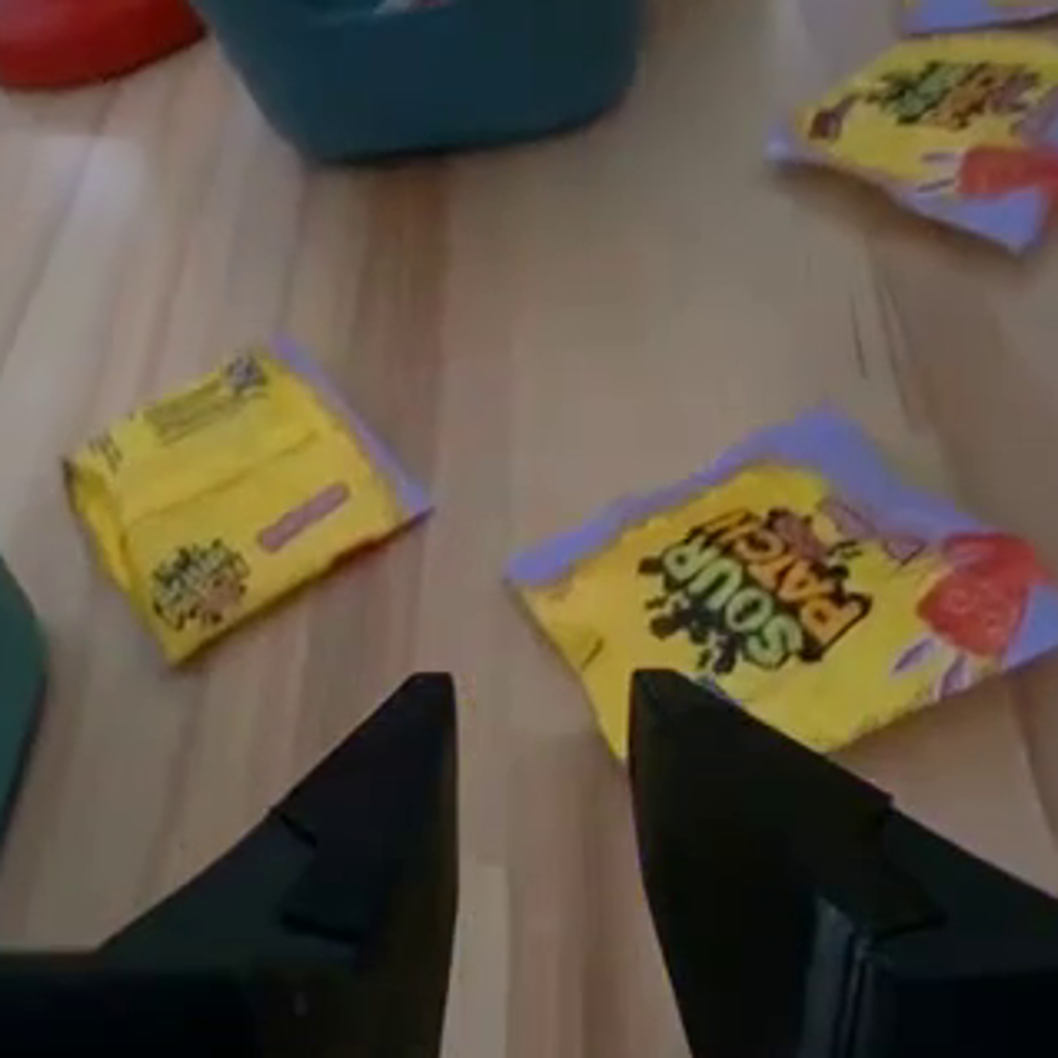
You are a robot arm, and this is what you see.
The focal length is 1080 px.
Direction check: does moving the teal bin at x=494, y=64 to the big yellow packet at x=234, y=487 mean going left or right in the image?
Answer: left
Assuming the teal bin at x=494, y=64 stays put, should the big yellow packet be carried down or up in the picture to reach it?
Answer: up
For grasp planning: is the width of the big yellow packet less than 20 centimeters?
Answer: yes
